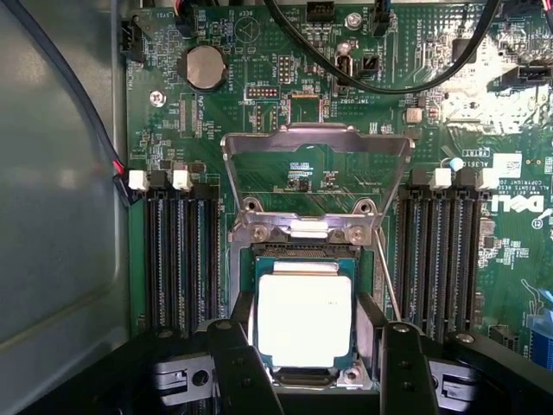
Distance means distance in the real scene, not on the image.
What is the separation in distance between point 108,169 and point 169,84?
0.051 metres

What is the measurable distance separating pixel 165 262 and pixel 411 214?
4.85 inches

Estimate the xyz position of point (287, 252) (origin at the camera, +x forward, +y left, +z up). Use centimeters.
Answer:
(16.1, -0.5, -1.9)

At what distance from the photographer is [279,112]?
0.166 m

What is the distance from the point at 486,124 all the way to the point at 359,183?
0.216 feet

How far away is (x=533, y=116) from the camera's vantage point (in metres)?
0.159

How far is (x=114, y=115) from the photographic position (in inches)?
6.46

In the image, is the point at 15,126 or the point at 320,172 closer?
the point at 15,126

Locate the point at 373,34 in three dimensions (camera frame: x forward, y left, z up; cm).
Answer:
(15.8, -4.6, 8.3)

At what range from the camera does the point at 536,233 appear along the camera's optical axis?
16.3cm

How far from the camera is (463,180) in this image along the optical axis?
0.145 m

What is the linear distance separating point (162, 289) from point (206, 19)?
136 millimetres

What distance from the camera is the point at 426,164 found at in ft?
0.536

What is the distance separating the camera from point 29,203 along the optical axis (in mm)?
113

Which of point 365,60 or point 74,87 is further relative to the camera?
point 365,60

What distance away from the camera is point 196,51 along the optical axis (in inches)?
6.34

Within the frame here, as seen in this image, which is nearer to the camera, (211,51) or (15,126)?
(15,126)

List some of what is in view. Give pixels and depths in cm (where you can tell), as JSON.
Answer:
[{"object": "load plate", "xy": [314, 143]}, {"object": "socket", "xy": [305, 251], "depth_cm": 16.1}, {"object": "motherboard", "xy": [216, 120], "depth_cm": 16.8}, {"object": "cpu", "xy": [305, 320], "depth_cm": 14.1}]
